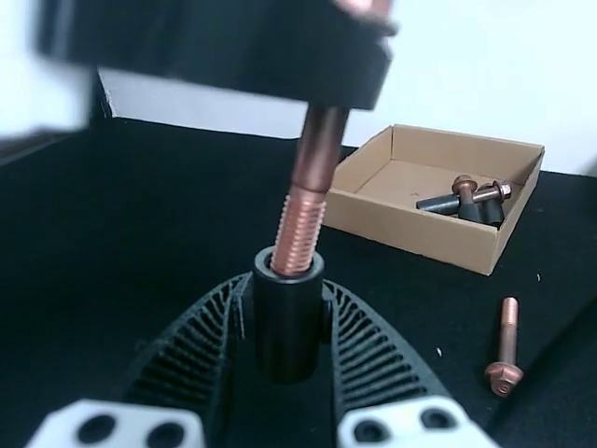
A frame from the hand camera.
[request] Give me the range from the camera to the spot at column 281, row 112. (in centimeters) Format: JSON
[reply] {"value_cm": 55.2}
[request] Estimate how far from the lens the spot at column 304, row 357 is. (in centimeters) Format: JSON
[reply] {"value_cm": 12.5}
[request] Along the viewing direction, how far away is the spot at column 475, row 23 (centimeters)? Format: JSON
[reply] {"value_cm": 40.0}
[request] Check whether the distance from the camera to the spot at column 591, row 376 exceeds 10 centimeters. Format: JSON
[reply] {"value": true}
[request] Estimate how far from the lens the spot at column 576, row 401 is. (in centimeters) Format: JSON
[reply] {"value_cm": 21.7}
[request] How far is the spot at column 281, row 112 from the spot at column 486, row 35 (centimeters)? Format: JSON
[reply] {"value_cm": 25.2}
